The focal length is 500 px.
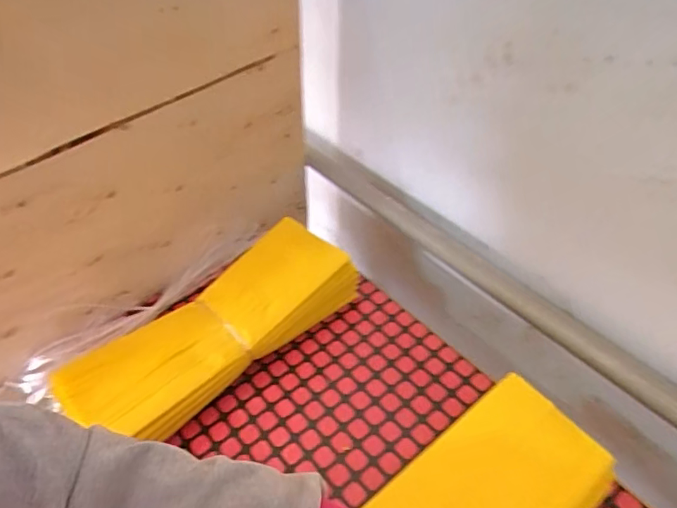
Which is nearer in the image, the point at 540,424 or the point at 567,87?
the point at 540,424

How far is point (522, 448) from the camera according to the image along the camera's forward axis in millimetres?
473

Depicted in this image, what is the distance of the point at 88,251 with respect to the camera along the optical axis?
0.633 metres

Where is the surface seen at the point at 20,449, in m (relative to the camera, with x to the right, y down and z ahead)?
(-0.162, 0.099, 0.254)

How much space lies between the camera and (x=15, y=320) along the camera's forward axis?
60.3cm

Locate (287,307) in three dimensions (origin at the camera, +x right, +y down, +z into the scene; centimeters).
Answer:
(-6.5, 6.8, 63.1)

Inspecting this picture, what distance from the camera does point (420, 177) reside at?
0.979 meters

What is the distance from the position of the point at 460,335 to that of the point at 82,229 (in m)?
0.594

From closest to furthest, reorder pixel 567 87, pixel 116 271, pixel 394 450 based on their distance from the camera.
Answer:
pixel 394 450
pixel 567 87
pixel 116 271

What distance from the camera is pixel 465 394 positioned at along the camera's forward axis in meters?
0.591

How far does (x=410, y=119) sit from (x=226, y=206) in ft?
1.110

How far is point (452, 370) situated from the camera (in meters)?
0.618

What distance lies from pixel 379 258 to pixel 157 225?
0.519m

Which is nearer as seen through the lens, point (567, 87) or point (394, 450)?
point (394, 450)

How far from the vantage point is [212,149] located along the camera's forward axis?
0.717 meters

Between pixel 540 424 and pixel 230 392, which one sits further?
pixel 230 392

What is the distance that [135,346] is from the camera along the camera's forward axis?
0.594 meters

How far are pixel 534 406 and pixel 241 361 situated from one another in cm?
32.4

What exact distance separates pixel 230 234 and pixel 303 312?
9.47 inches

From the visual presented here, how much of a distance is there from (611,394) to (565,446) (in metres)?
0.222

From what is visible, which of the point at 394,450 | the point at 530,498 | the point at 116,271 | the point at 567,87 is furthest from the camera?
the point at 116,271

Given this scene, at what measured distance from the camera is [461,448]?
0.478 m

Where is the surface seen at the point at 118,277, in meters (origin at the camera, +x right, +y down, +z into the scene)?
(-0.304, 0.033, 0.692)
